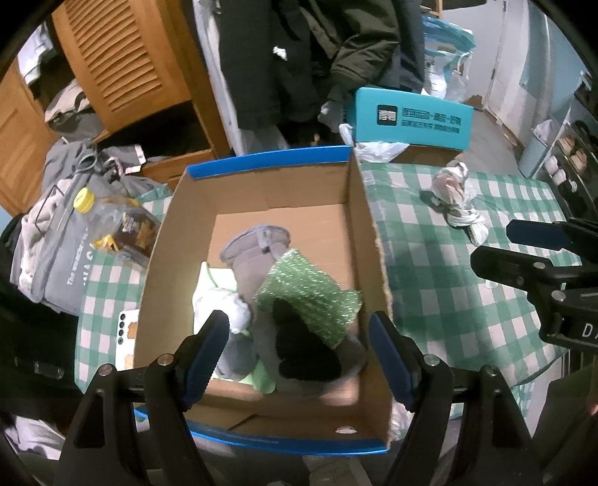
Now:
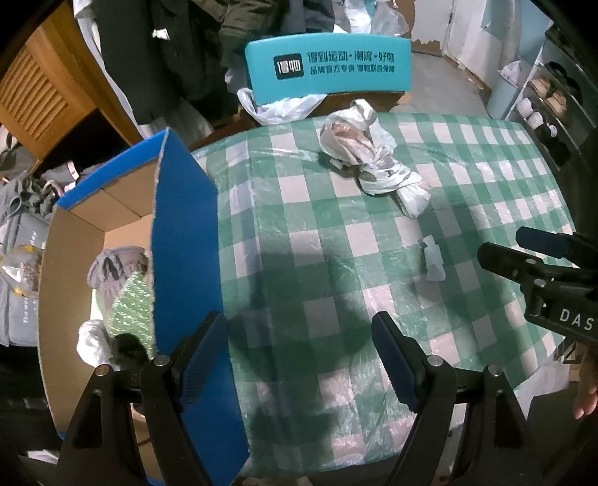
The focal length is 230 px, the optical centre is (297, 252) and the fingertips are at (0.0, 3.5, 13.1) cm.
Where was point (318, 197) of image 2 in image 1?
[423, 222]
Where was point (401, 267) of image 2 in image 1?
[471, 277]
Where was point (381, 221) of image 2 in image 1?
[459, 245]
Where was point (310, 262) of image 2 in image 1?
[422, 264]
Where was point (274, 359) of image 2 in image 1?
[402, 328]
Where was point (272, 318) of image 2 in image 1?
[402, 298]
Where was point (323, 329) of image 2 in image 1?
[430, 310]
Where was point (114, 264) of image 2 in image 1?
[267, 238]
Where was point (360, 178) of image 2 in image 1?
[449, 214]
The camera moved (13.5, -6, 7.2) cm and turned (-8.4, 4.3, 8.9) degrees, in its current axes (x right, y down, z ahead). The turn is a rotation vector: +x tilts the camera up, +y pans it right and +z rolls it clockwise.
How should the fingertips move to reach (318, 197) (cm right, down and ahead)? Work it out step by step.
Match in image 1: (423, 222)
Lens distortion: too large to triangulate
Depth ≈ 24.6 cm
Right of the camera = (x − centre x) × depth / focal length = (318 − 297) × 24.6 / 230 = 2.2 cm
Down from the camera = (y − centre y) × depth / focal length = (197 − 252) × 24.6 / 230 = -5.9 cm
Offset = (right, down, depth) − fingertips = (2.2, -5.9, 24.6) − (0.0, 3.5, 13.1) = (2.2, -9.4, 11.5) cm
Between the fingers? no
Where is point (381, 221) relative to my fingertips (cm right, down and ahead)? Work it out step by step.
Match in image 1: (459, 245)
Lens distortion: too large to triangulate
Depth ≈ 23.9 cm
Right of the camera ≈ 9.2 cm
Down from the camera ≈ -3.4 cm
Offset = (right, down, depth) − fingertips = (9.2, -3.4, 23.9) − (0.0, 3.5, 13.1) = (9.2, -6.9, 10.8) cm
Between the fingers? no
